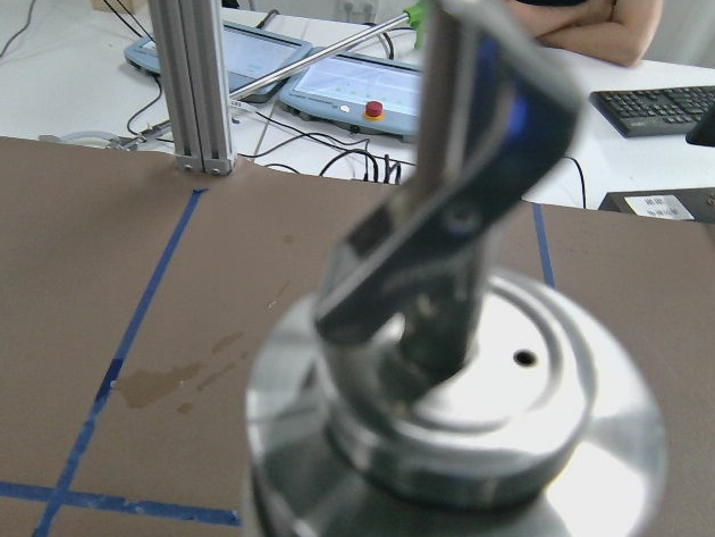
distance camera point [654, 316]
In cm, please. ~53.7 cm
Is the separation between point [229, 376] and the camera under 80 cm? yes
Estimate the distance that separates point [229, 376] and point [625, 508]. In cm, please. ~37.5 cm
